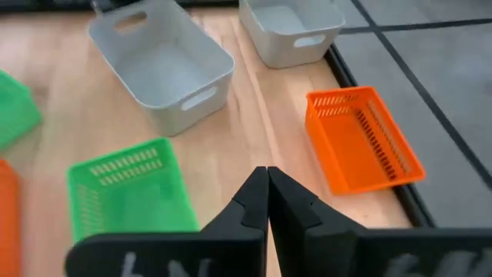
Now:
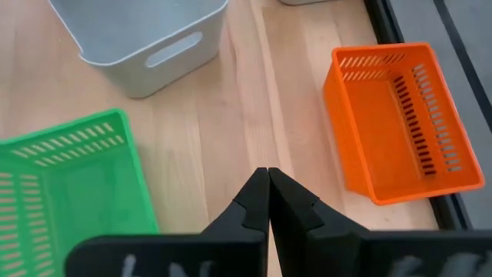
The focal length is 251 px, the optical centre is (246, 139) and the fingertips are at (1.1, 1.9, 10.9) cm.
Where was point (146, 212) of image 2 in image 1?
[185, 220]
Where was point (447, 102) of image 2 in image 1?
[391, 123]
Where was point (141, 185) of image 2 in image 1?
[179, 199]
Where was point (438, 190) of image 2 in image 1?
[396, 181]
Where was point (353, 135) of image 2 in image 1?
[328, 148]
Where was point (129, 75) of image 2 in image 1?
[170, 115]
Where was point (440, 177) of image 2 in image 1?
[399, 177]
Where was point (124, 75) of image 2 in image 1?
[168, 115]
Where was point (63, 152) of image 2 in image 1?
[119, 173]
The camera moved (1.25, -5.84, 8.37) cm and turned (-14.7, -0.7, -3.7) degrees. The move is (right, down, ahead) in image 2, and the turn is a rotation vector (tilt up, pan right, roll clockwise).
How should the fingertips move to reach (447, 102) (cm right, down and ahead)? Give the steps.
Match in image 1: (391, 123)
Lens distortion: small
Corrected for the turn = (391, 123) rotated by (14.7, 0.7, 3.7) degrees = (405, 66)
Disparity in x = 405 − 447 = -42 px
Pixels from centre = 405 − 246 = 159 px
Depth = (focal length × move right − pixels from centre × move ahead) / disparity = (251 × 1.25 − 159 × 8.37) / (-42) = (313.75 − 1330.83) / (-42) = -1017.08 / (-42) = 24.2 cm
Right of the camera ≈ 19.7 cm
Down from the camera ≈ -3.6 cm
Offset = (right, down, depth) − fingertips = (19.7, -3.6, 24.2) − (1.1, 1.9, 10.9) = (18.6, -5.5, 13.3) cm
Between the fingers? no
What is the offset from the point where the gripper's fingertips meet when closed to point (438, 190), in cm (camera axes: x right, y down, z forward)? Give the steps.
Match in image 1: (396, 181)
Lens distortion: small
Corrected for the turn = (396, 181) rotated by (14.7, 0.7, 3.7) degrees = (397, 126)
Disparity in y = 126 − 190 = -64 px
Pixels from centre = 126 − 139 = -13 px
Depth = (focal length × move down − pixels from centre × move ahead) / disparity = (251 × (-5.84) − (-13) × 8.37) / (-64) = (-1465.84 − (-108.81)) / (-64) = -1357.03 / (-64) = 21.2 cm
Right of the camera ≈ 16.5 cm
Down from the camera ≈ 4.4 cm
Offset = (right, down, depth) − fingertips = (16.5, 4.4, 21.2) − (1.1, 1.9, 10.9) = (15.4, 2.5, 10.3) cm
Between the fingers? no
